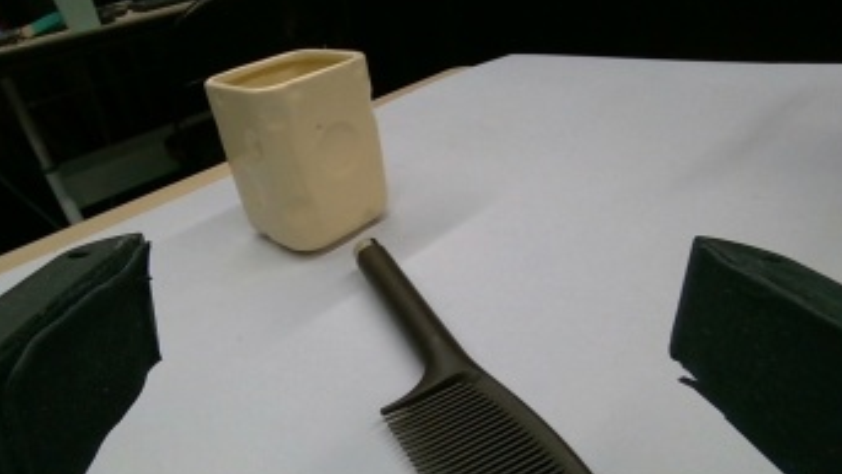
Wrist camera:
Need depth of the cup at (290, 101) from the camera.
29.1 cm
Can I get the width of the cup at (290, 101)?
9.7 cm
